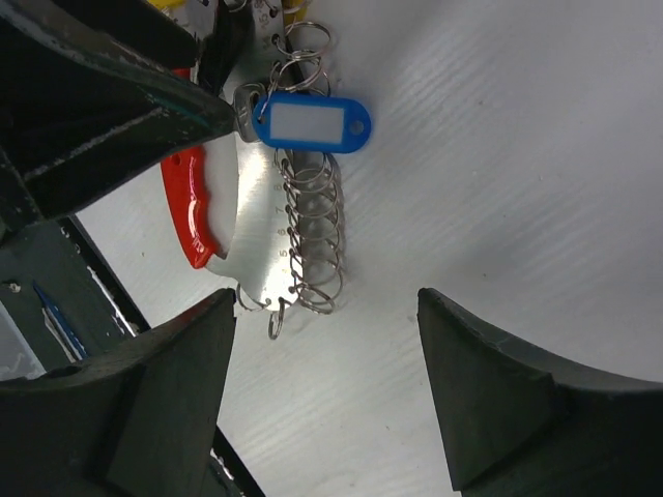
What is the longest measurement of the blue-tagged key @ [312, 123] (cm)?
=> 4.8 cm
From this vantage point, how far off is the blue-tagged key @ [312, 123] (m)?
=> 0.164 m
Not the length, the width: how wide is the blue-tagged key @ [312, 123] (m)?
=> 0.022 m
